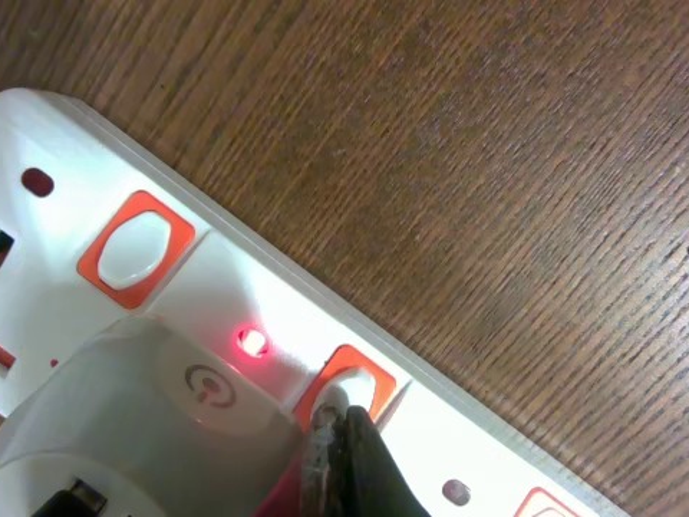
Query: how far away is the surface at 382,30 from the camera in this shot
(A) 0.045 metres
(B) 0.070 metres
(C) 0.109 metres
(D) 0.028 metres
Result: (C) 0.109 metres
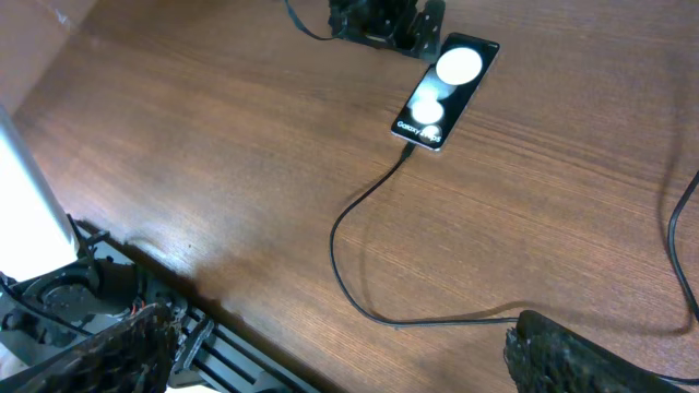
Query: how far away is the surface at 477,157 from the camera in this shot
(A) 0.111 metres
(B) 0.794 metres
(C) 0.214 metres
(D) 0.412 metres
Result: (D) 0.412 metres
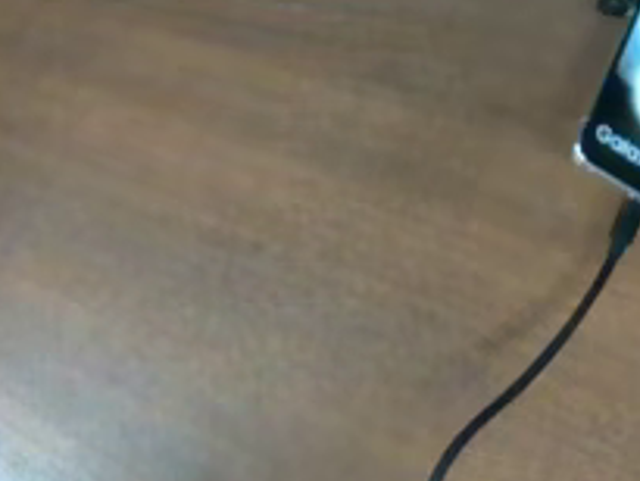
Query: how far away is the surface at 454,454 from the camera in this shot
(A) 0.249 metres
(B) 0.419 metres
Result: (B) 0.419 metres
